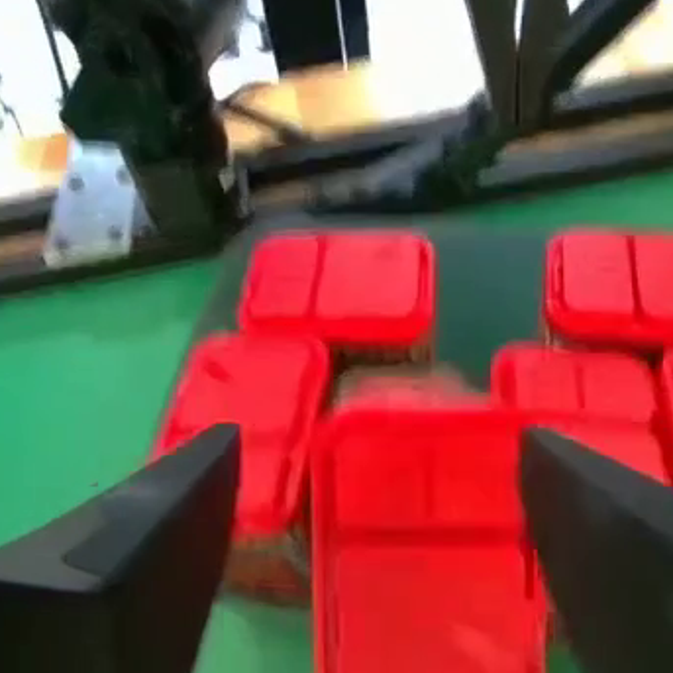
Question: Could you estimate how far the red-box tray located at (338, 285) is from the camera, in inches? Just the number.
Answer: 8.2

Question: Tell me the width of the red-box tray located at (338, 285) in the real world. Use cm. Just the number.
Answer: 6.2

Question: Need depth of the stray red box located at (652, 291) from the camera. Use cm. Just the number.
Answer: 18.6

